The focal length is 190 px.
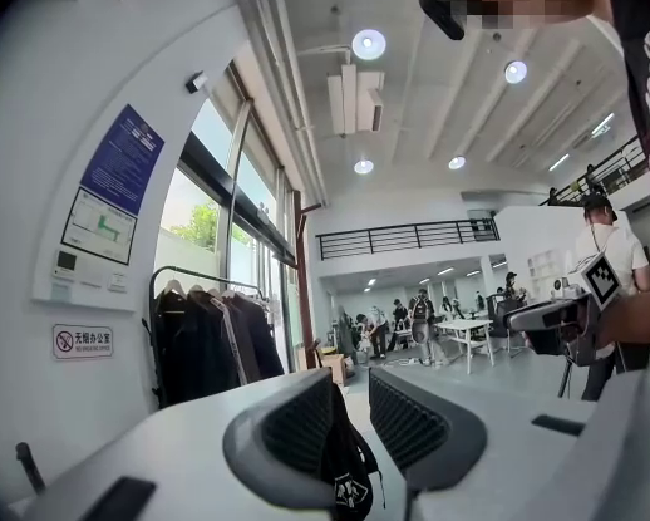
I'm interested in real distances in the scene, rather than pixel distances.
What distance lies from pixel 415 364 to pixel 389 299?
2.461 metres

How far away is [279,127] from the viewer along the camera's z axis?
312.0 centimetres

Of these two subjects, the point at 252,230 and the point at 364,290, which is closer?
the point at 252,230

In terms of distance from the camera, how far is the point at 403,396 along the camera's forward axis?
6.0 centimetres

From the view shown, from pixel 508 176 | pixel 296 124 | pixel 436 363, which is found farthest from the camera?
pixel 508 176

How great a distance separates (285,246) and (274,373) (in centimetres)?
274.9

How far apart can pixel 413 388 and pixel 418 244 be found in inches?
230.96

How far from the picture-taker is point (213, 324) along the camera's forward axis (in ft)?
2.608

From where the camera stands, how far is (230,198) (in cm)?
192.6

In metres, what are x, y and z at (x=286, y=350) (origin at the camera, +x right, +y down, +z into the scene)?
(-0.660, 1.484, 2.929)

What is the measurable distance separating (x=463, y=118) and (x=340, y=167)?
3939 mm

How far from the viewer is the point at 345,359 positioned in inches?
138.94

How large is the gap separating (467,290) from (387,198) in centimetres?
395.3

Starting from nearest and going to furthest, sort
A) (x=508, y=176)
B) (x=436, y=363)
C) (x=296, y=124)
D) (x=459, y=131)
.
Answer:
(x=436, y=363)
(x=296, y=124)
(x=459, y=131)
(x=508, y=176)

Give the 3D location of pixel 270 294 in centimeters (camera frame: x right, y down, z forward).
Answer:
(-77.8, 47.1, 263.4)

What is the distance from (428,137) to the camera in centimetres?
465.2

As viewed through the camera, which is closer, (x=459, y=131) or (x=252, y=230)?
(x=252, y=230)

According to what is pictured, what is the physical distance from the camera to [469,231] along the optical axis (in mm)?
5058

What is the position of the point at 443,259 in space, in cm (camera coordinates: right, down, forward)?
(352.5, -8.9, 501.5)

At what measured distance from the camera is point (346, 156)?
5.406 meters

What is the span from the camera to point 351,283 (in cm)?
569.7

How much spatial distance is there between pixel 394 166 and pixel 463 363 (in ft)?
19.613

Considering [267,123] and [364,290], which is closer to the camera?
[267,123]
